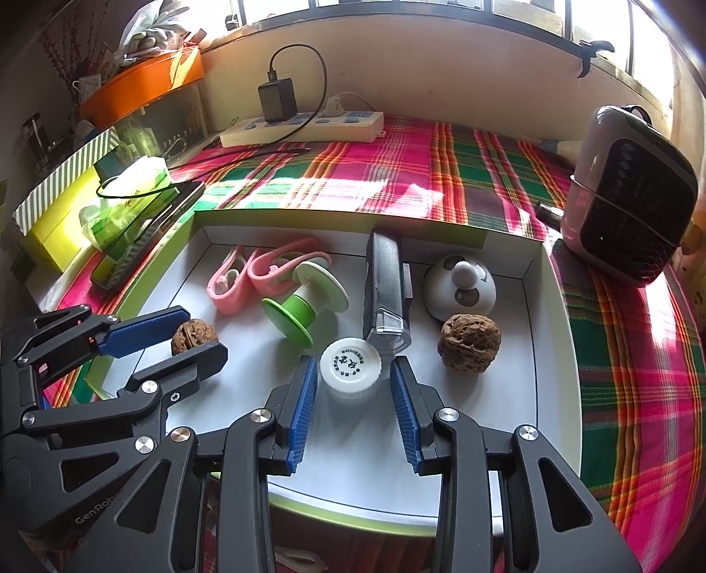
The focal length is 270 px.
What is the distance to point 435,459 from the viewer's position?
6.5cm

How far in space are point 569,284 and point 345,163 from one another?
23.9 cm

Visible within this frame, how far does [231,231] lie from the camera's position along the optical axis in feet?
0.595

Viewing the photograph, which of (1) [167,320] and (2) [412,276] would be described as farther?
(2) [412,276]

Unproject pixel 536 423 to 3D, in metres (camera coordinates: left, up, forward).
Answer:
(-0.092, -0.064, 0.101)

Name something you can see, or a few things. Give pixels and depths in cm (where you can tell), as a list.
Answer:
- power strip (307, 132): 31.4 cm
- small heater (630, 193)
- black oblong case (386, 291): 12.4 cm
- white round gadget (460, 286): 13.1 cm
- brown walnut (191, 335): 12.0 cm
- small white-capped bottle (351, 367): 11.2 cm

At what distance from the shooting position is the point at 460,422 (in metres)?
0.074

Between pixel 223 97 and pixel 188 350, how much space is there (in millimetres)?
541

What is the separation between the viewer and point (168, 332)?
5.03 inches

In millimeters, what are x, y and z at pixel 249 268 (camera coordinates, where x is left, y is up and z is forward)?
(60, 16, 153)

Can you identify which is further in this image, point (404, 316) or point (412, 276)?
point (412, 276)

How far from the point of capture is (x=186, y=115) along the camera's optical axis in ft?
1.200

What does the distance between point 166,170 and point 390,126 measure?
0.323 metres

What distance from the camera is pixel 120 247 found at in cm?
22.0

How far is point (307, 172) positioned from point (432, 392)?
0.244m

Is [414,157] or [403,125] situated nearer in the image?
[414,157]

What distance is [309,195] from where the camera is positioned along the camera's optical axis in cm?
23.0

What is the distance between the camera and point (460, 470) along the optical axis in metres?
0.054
